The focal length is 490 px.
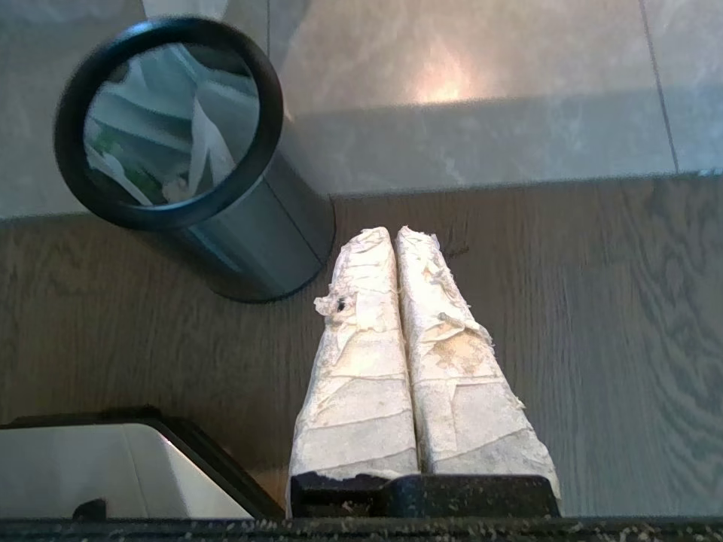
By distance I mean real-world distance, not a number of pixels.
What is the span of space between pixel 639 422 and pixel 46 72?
3.529 ft

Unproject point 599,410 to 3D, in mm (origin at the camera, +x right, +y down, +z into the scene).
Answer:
(317, 186, 650)

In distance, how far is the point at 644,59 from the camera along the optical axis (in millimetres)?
760

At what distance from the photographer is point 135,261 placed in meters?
0.734

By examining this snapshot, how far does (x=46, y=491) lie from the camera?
422 mm

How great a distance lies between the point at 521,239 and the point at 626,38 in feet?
1.241

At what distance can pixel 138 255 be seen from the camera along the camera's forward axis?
73.8cm

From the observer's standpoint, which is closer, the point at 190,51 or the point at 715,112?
the point at 190,51

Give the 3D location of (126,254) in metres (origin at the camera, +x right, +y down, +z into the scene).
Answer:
(-0.362, -0.026, 0.738)

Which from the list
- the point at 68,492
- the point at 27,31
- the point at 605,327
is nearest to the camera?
the point at 68,492

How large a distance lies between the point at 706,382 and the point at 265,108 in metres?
0.656

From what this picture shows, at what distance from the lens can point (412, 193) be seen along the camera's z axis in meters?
0.732

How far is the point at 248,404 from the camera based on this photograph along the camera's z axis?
0.677 m

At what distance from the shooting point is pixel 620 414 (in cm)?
64.7

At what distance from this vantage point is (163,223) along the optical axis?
0.390 metres

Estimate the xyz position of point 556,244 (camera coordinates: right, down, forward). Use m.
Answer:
(0.278, -0.038, 0.702)

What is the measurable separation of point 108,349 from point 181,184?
0.319m

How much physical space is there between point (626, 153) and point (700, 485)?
1.518ft

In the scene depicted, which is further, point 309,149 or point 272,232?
point 309,149

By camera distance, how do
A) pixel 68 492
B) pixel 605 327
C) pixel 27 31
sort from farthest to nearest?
pixel 27 31 → pixel 605 327 → pixel 68 492

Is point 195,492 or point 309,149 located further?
point 309,149

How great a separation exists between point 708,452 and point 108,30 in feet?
3.694

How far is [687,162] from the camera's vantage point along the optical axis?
719 millimetres
